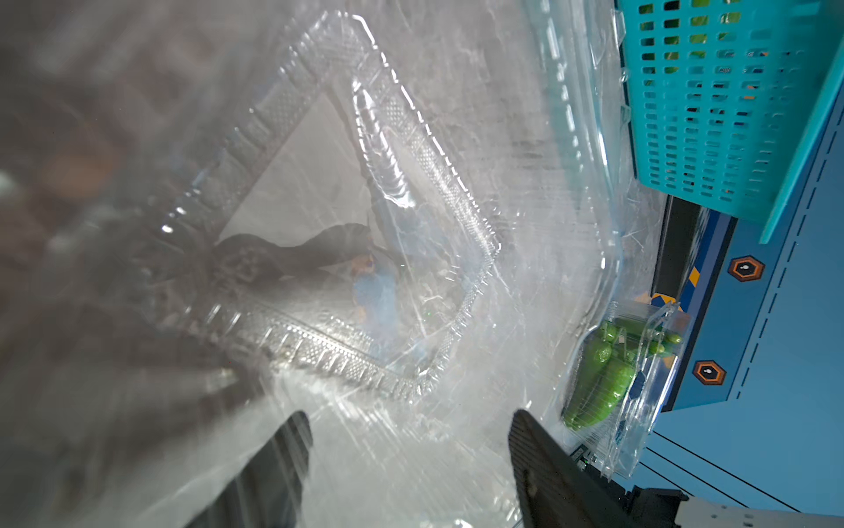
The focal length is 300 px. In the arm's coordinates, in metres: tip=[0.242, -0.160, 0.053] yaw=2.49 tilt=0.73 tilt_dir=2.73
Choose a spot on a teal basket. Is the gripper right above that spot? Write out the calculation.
Teal basket: at (736, 68)
Where the gripper would land: (350, 364)
Error right in the image ≈ 0.227 m
Error up in the image ≈ 0.125 m
Image right, in the arm's axes = (cos(yaw), sin(yaw)) = (cos(2.49), sin(2.49)) = (-0.795, 0.606)
Image up, in the arm's axes = (-sin(yaw), cos(yaw)) = (-0.606, -0.795)
Move = error right · image right + error up · image up = 0.227 · (-0.795, 0.606) + 0.125 · (-0.606, -0.795) = (-0.256, 0.038) m
Target = tip + move = (0.242, -0.160) + (-0.256, 0.038) = (-0.014, -0.122) m
Length of the move = √((-0.256)² + 0.038²) = 0.259 m
Lined up (within 0.02 m)? 0.259 ≥ 0.02, so no
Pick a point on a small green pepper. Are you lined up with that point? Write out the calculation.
Small green pepper: at (620, 372)
Where the gripper would land: (350, 364)
Error right in the image ≈ 0.280 m
Error up in the image ≈ -0.120 m
Image right, in the arm's axes = (cos(yaw), sin(yaw)) = (cos(2.49), sin(2.49)) = (-0.795, 0.606)
Image up, in the arm's axes = (-sin(yaw), cos(yaw)) = (-0.606, -0.795)
Move = error right · image right + error up · image up = 0.280 · (-0.795, 0.606) + (-0.120) · (-0.606, -0.795) = (-0.150, 0.265) m
Target = tip + move = (0.242, -0.160) + (-0.150, 0.265) = (0.092, 0.105) m
Length of the move = √((-0.150)² + 0.265²) = 0.305 m
Lined up (within 0.02 m)? 0.305 ≥ 0.02, so no
